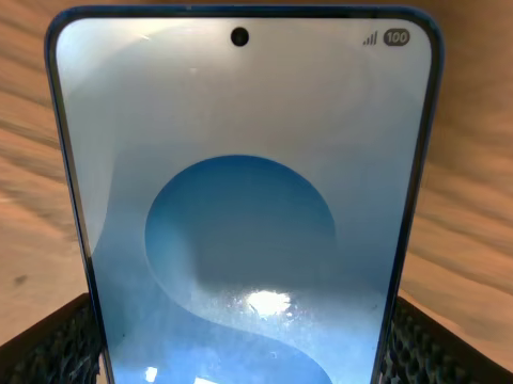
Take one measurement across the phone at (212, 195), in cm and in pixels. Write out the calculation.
True size ≈ 7.6 cm
Edge pixels: (71, 195), (416, 195)
Apparent size = 416 - 71 = 345 px
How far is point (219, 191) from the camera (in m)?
0.075
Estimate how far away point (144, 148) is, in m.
0.072
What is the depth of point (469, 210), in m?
0.125
